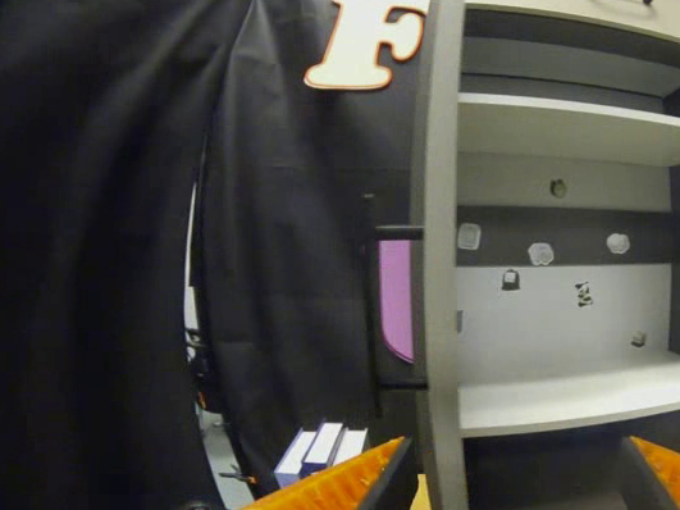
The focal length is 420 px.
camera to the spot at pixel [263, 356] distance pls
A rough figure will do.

807mm

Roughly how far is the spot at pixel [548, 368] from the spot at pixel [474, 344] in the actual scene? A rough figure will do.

139mm

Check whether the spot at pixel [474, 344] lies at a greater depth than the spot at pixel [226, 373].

No

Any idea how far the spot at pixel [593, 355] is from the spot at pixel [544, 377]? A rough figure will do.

134mm

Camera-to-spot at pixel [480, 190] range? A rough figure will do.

666mm

